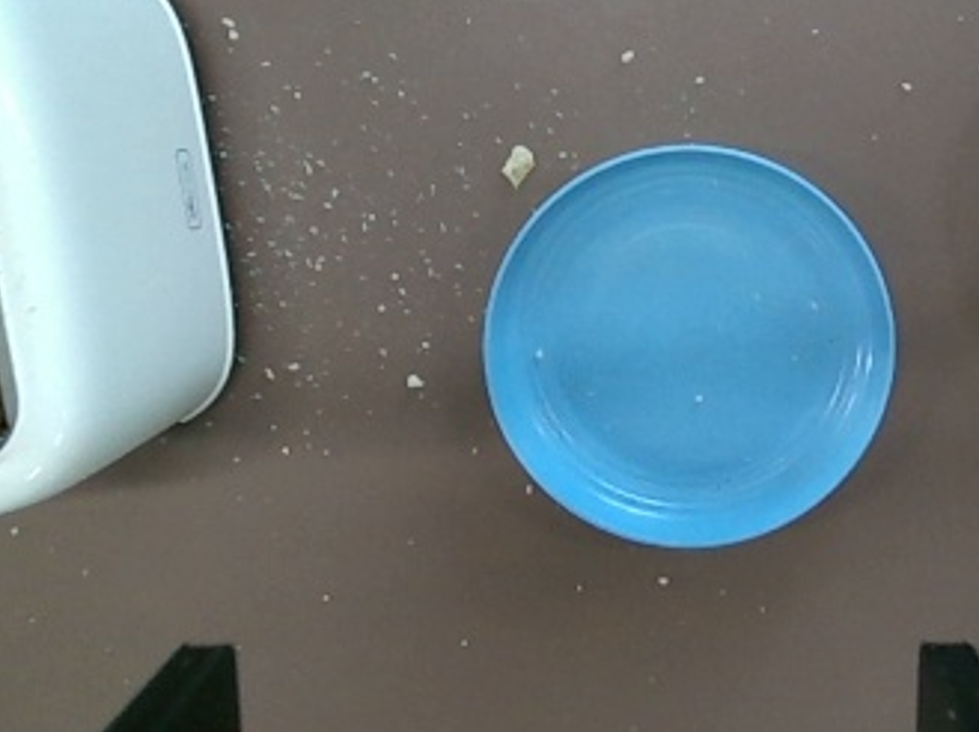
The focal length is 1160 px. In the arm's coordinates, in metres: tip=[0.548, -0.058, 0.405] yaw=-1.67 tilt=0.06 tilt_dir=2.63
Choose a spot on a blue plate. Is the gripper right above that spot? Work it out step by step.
Blue plate: at (694, 346)
Spot straight below the gripper: (655, 241)
Offset right in the image ≈ 0.018 m
Offset up in the image ≈ -0.052 m
Image right, in the arm's axes = (cos(yaw), sin(yaw)) = (cos(-1.67), sin(-1.67)) = (-0.099, -0.995)
Image up, in the arm's axes = (-sin(yaw), cos(yaw)) = (0.995, -0.099)
Move = offset right · image right + offset up · image up = 0.018 · (-0.099, -0.995) + (-0.052) · (0.995, -0.099) = (-0.054, -0.013) m
New position = tip + move = (0.548, -0.058) + (-0.054, -0.013) = (0.494, -0.071) m
Length of the move = √((-0.054)² + (-0.013)²) = 0.056 m
Lined up (within 0.02 m)? 0.056 ≥ 0.02, so no
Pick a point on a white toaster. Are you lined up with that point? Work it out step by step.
White toaster: at (78, 191)
Spot straight below the gripper: (655, 241)
Offset right in the image ≈ -0.215 m
Offset up in the image ≈ 0.042 m
Image right, in the arm's axes = (cos(yaw), sin(yaw)) = (cos(-1.67), sin(-1.67)) = (-0.099, -0.995)
Image up, in the arm's axes = (-sin(yaw), cos(yaw)) = (0.995, -0.099)
Move = offset right · image right + offset up · image up = -0.215 · (-0.099, -0.995) + 0.042 · (0.995, -0.099) = (0.063, 0.210) m
New position = tip + move = (0.548, -0.058) + (0.063, 0.210) = (0.611, 0.152) m
Length of the move = √(0.063² + 0.210²) = 0.219 m
Lined up (within 0.02 m)? 0.219 ≥ 0.02, so no
